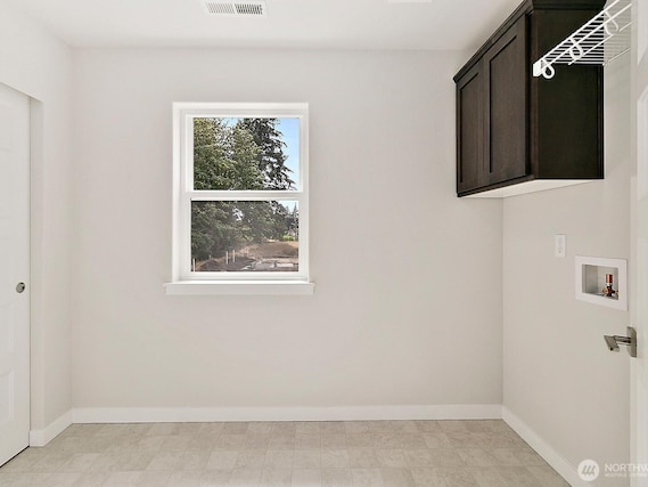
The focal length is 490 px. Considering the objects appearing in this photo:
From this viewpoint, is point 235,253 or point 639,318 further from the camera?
point 235,253

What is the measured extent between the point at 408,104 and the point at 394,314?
1449 mm

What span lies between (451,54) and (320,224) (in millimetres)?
1479

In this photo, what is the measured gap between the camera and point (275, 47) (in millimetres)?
3327

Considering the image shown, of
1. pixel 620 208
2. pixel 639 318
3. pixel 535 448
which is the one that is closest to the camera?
pixel 639 318

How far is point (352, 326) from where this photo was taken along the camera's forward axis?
3.39 meters

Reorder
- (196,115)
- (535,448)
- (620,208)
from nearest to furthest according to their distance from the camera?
(620,208) < (535,448) < (196,115)

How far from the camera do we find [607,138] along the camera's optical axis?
2215 mm

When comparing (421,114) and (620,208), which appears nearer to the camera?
(620,208)

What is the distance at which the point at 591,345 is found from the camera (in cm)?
236

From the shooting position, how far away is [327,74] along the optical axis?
338cm

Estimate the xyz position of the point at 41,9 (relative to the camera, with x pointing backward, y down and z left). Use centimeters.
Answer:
(-277, -133, 160)

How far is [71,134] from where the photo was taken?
3.28m

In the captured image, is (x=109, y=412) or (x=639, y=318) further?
(x=109, y=412)

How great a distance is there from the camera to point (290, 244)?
3.54 meters

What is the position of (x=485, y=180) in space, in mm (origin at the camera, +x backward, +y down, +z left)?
(-2846, -361, -933)

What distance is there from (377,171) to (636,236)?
2.17 m

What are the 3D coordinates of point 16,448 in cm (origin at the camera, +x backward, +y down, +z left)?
(-282, 118, 178)

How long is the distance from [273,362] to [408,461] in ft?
3.58

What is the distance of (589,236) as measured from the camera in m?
2.36

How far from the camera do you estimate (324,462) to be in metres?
2.77

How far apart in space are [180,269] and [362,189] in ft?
4.59

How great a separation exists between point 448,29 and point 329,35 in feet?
2.43
